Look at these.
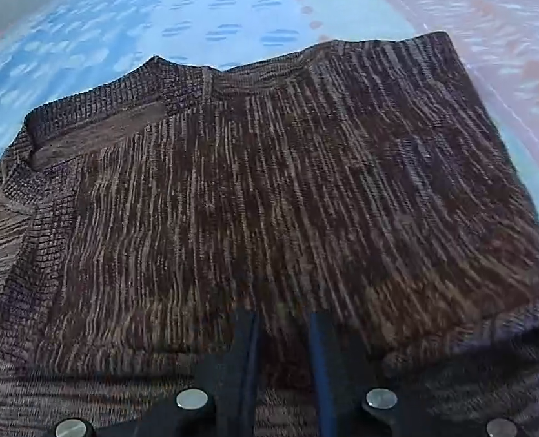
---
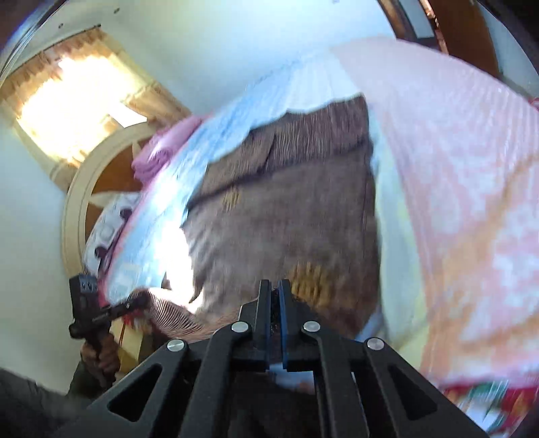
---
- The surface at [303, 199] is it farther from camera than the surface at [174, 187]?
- no
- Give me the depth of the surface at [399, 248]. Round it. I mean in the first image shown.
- Roughly 13 cm from the viewpoint.
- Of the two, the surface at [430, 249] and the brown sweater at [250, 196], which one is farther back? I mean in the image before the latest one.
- The brown sweater at [250, 196], by depth.
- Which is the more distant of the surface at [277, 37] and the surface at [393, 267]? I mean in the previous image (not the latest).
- The surface at [277, 37], it's more distant.
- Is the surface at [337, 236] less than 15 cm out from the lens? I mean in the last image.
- no
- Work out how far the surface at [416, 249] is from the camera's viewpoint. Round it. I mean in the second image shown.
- 16 cm.
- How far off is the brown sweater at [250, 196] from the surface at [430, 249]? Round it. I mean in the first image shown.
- Straight line: 8 cm.
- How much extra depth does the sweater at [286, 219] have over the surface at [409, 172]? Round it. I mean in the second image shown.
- Something like 7 cm.
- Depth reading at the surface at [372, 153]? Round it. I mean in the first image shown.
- Close to 16 cm.
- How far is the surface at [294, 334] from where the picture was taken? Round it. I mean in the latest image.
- That's 7 cm.
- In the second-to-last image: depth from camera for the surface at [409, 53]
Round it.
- I'd estimate 19 cm.
